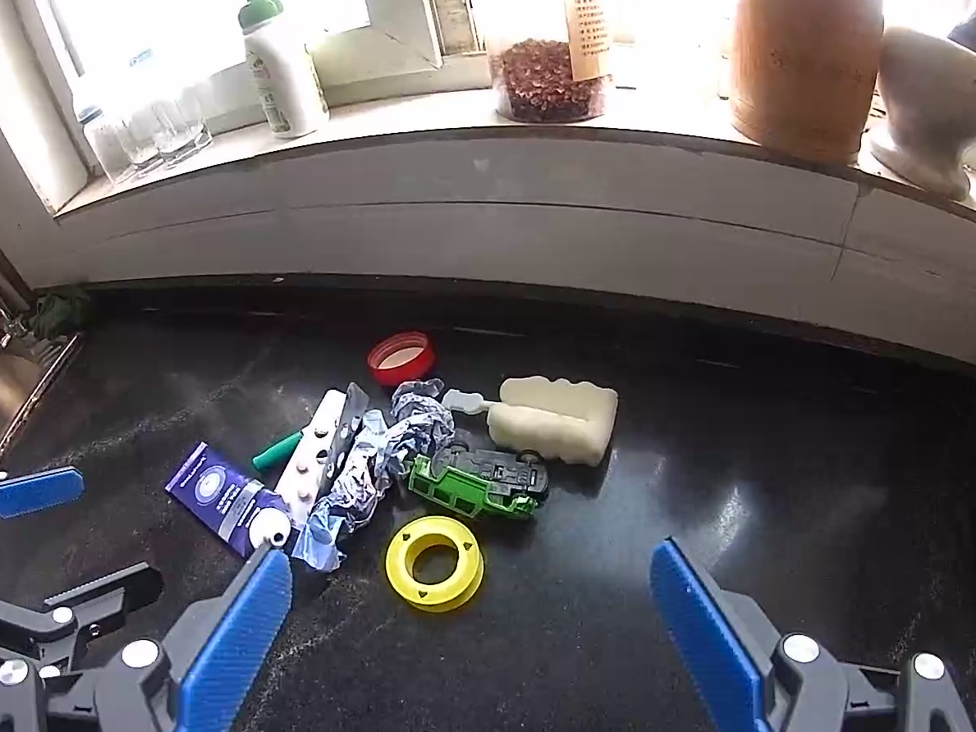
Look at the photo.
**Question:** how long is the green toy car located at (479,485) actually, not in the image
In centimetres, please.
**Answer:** 8.9cm

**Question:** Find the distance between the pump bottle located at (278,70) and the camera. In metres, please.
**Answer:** 0.297m

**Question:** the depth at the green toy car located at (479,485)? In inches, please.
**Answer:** 11.6in

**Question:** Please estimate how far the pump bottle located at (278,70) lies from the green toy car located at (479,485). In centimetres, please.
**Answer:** 34.1cm

